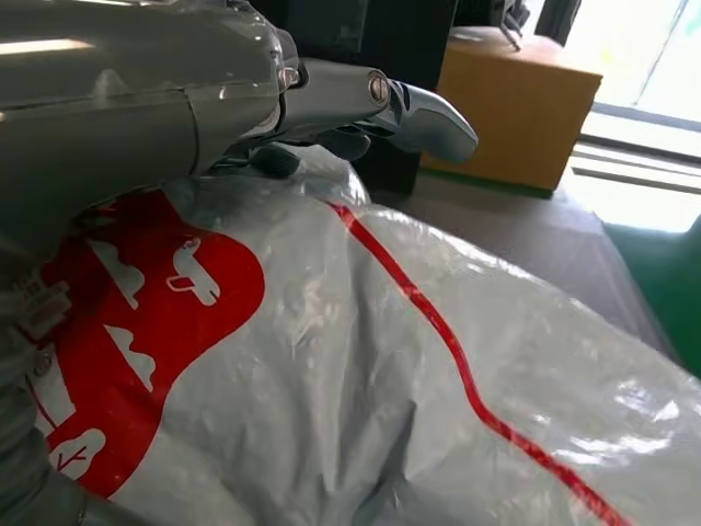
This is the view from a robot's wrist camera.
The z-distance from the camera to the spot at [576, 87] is 0.427 metres.
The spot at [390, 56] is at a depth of 0.299 metres.
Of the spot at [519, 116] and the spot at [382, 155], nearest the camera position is the spot at [382, 155].
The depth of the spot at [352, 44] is 0.299 metres.
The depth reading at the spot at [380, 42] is 0.296 metres.
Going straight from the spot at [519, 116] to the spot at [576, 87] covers 0.053 metres.
